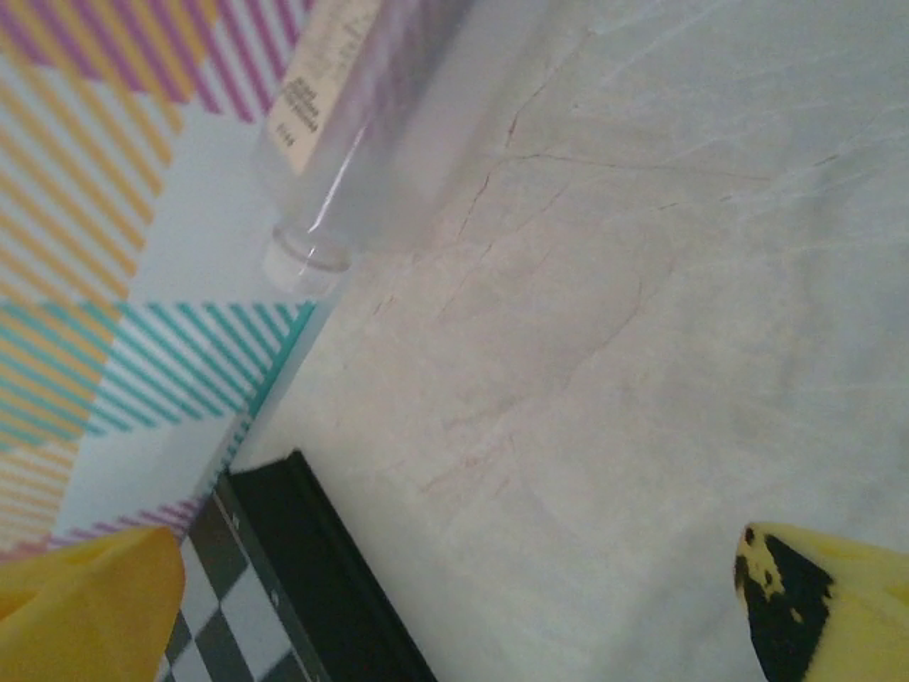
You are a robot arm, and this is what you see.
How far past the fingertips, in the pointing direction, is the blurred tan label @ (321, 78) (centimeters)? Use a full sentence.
Projected onto the approach axis, the distance from the fingertips to the blurred tan label @ (321, 78) comes to 12.4 cm.

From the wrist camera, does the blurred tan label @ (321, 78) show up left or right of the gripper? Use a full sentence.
From the hand's current position, the blurred tan label @ (321, 78) is to the left.

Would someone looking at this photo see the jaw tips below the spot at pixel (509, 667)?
No.

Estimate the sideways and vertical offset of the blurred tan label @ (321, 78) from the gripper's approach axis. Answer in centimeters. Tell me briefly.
Move 4.1 cm to the left and 7.0 cm up.

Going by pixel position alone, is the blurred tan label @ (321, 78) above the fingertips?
Yes.

